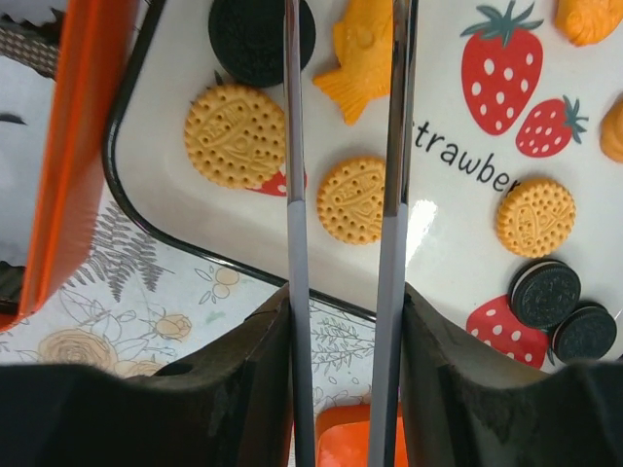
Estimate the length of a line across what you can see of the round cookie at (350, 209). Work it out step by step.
Physical size ≈ 4.6 cm
Endpoints: (350, 158), (350, 243)
Size in pixels = 243 - 158 = 85 px
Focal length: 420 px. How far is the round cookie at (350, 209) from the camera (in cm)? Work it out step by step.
Distance from the camera = focal length × physical size / size in pixels = 420 × 4.6 / 85 = 22.7 cm
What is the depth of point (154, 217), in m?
0.216
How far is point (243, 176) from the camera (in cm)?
20.4
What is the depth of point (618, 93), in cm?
23.7
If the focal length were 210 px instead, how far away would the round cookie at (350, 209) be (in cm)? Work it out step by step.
Distance from the camera = focal length × physical size / size in pixels = 210 × 4.6 / 85 = 11.4 cm
